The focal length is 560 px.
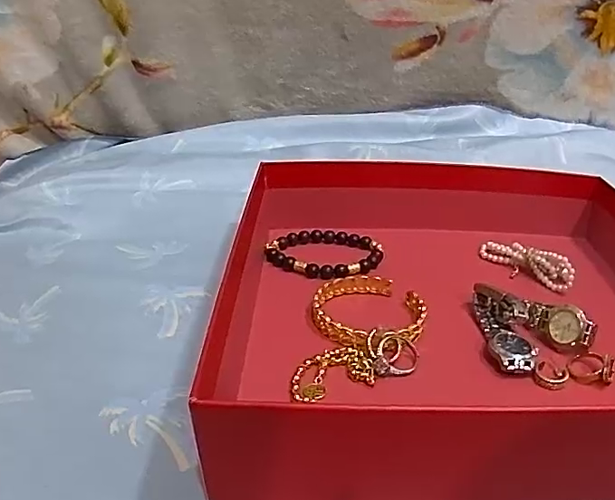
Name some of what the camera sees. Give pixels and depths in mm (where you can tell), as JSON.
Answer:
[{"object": "pearl bracelet", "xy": [529, 261]}, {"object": "red tray", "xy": [493, 451], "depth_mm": 157}, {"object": "black bead bracelet", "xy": [322, 252]}, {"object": "gold bangle", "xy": [368, 312]}]

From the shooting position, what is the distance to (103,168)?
18.10 inches

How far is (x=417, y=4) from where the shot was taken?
48.2cm

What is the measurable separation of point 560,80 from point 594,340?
35.7 cm

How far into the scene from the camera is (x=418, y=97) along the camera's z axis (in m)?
0.54

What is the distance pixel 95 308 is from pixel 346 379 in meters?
0.15

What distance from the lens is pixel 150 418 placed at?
0.22 meters

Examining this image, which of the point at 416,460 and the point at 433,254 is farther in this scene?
the point at 433,254

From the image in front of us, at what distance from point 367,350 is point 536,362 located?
0.277 ft

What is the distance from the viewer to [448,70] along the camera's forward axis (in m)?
0.52

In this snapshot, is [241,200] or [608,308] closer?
[608,308]

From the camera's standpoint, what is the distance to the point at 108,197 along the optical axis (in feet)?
1.41

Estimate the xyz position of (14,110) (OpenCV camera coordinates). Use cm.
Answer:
(-31.6, -17.0, 54.7)

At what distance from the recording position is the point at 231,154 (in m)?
0.50

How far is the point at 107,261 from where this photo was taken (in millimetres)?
355

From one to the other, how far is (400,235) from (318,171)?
69 millimetres

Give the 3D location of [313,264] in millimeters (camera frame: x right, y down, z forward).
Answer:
(4, 8, 322)

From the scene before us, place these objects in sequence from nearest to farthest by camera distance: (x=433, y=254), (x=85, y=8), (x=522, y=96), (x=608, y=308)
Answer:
(x=608, y=308), (x=433, y=254), (x=85, y=8), (x=522, y=96)
